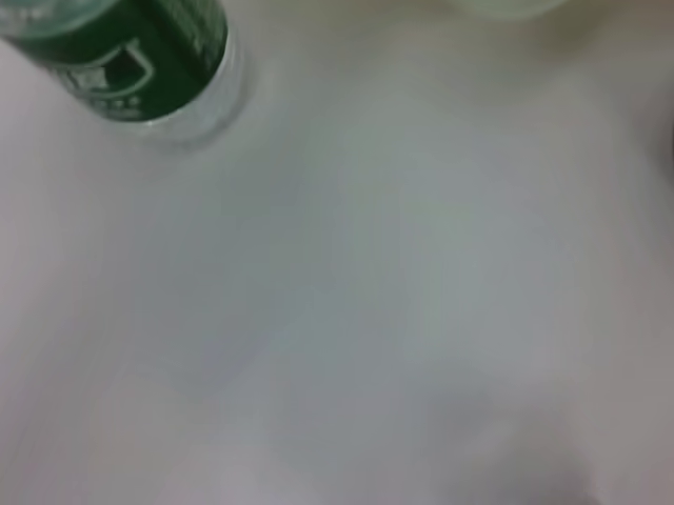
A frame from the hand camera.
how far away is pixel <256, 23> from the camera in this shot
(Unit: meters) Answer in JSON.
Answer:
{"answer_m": 0.25}
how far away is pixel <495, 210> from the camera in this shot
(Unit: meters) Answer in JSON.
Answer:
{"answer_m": 0.22}
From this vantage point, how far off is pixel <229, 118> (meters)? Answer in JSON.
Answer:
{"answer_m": 0.24}
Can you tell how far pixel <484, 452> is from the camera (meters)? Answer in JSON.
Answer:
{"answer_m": 0.20}
